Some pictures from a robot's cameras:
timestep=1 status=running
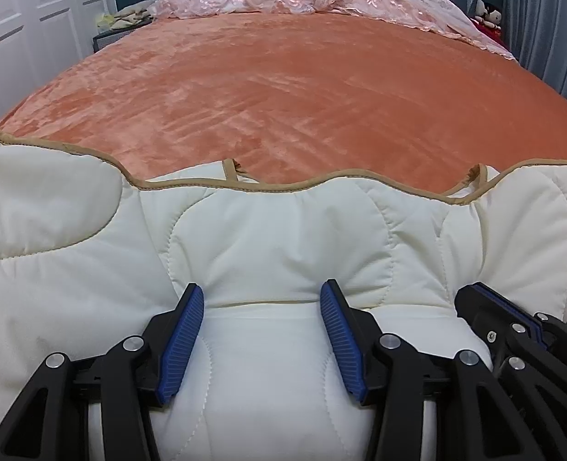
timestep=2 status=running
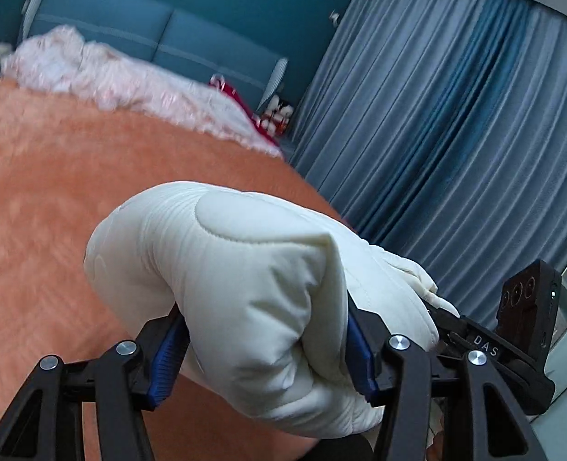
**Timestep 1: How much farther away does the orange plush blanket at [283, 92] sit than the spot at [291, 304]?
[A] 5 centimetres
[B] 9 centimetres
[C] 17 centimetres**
[C] 17 centimetres

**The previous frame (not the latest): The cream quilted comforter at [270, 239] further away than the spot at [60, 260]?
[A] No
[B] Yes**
[B] Yes

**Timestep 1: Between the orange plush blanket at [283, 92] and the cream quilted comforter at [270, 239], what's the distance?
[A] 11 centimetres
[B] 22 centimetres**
[B] 22 centimetres

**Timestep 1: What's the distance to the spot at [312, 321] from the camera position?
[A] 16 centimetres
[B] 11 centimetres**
[B] 11 centimetres

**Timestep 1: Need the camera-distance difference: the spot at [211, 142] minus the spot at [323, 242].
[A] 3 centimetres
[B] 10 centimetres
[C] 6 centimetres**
[B] 10 centimetres

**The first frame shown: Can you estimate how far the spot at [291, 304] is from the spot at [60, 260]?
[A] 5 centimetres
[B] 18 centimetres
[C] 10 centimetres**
[C] 10 centimetres

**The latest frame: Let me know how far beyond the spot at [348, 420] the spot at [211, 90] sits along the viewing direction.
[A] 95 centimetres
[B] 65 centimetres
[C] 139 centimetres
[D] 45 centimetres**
[C] 139 centimetres

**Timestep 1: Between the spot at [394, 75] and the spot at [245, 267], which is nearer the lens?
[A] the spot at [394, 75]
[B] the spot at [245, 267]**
[B] the spot at [245, 267]

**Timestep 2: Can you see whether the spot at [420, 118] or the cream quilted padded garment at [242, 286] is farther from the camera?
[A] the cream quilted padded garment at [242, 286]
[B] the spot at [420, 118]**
[B] the spot at [420, 118]

